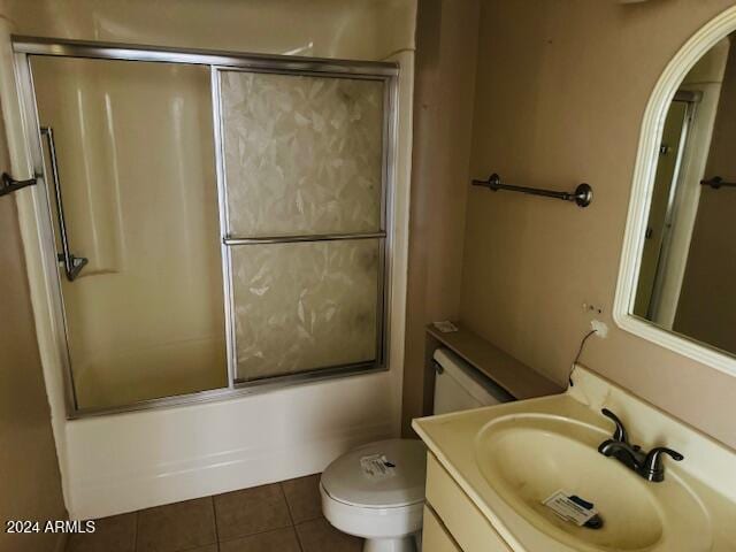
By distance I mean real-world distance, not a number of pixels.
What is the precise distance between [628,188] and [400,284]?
1.18 metres

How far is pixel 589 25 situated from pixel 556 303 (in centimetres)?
87

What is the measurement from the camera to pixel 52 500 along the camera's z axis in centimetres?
190

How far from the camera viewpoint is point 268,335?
237 cm

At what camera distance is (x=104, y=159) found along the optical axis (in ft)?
8.20

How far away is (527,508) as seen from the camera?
1.12 meters

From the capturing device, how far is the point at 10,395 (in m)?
1.55

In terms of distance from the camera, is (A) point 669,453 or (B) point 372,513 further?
(B) point 372,513

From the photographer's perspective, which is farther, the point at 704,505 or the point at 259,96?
the point at 259,96

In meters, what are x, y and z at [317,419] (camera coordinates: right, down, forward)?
(-0.24, 0.70, 2.44)

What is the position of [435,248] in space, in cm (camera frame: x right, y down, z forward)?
(31, -12, 231)

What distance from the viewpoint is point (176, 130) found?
2.58 meters

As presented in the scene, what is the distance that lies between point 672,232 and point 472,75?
3.84ft

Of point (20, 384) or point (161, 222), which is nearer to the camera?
point (20, 384)

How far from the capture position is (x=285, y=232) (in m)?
2.28

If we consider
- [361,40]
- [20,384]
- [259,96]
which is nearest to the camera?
[20,384]

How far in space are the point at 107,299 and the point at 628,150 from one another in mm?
2528

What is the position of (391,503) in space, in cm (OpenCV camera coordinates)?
(8, 78, 171)

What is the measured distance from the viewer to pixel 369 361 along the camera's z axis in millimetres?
2539

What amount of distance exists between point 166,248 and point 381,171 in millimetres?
1273

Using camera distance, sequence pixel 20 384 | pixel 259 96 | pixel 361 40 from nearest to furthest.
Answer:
pixel 20 384 → pixel 259 96 → pixel 361 40

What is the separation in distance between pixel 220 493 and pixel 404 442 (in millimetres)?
937

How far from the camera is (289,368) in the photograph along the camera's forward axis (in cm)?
244
